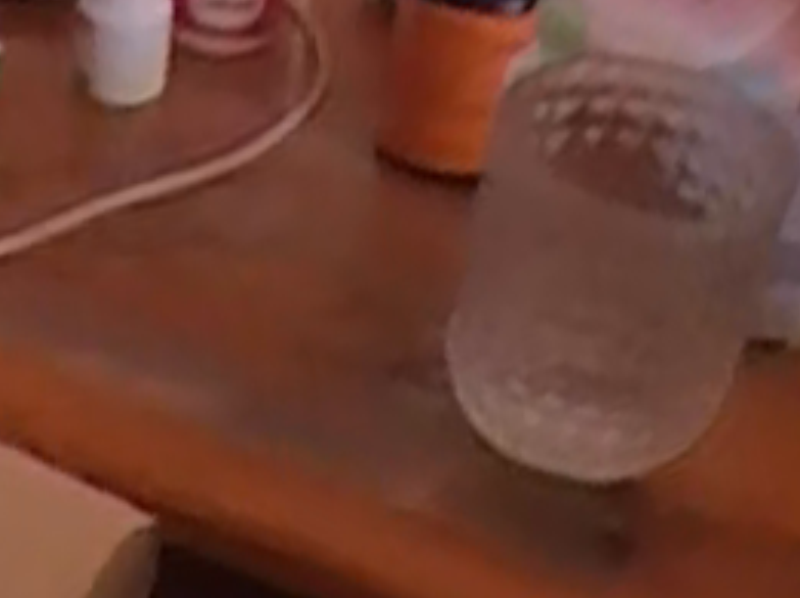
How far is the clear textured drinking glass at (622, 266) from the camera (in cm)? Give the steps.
Opposite edges: (663, 62), (560, 479)
True size ≈ 10.9 cm
Size in pixels = √((663 - 560)² + (479 - 62)²) = 430 px
Focal length ≈ 2100 px
Distance from the camera = focal length · true size / size in pixels = 2100 · 10.9 / 430 = 53.2 cm
